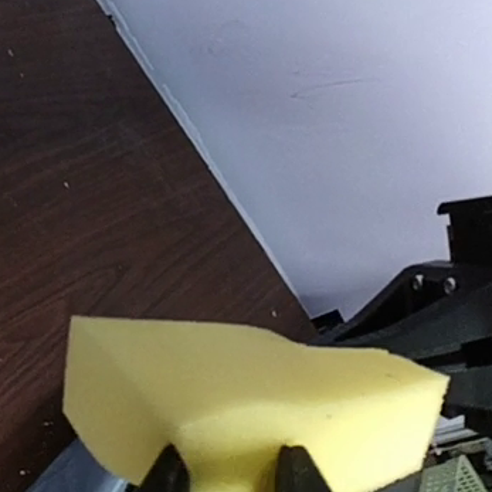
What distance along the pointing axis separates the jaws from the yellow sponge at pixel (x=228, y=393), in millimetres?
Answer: In the pointing direction, the distance still to close between the jaws and the yellow sponge at pixel (x=228, y=393) is 6mm.
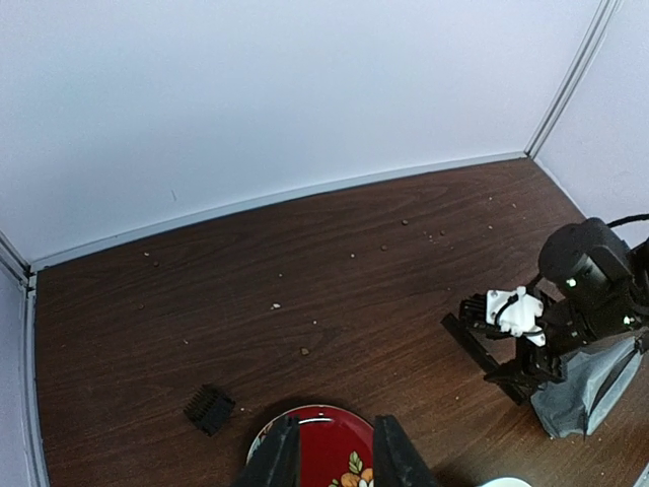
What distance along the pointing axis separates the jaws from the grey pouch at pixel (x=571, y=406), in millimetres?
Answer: In the pointing direction, the distance still to close between the jaws and the grey pouch at pixel (x=571, y=406) is 155mm.
